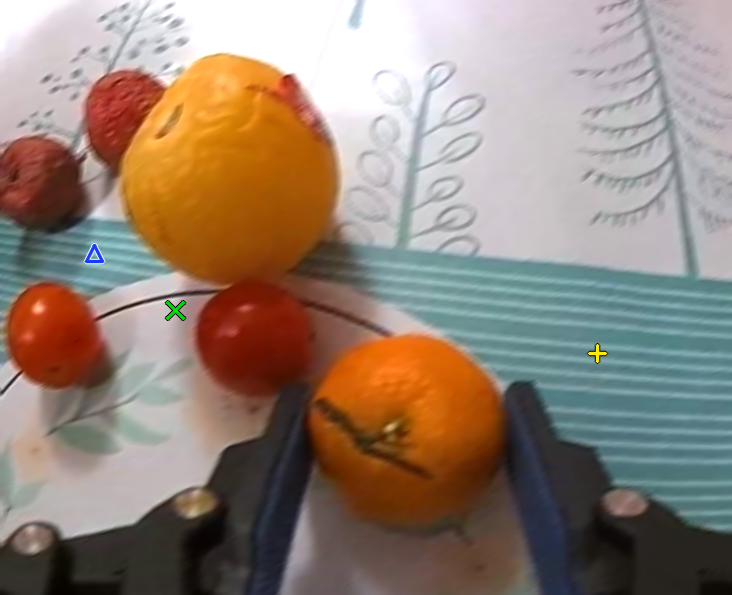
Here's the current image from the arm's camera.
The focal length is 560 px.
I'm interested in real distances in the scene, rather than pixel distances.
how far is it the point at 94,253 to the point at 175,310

roughly 0.039 metres

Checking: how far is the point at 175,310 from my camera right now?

roughly 0.150 metres

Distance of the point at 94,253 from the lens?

roughly 0.162 metres

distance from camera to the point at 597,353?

roughly 0.129 metres

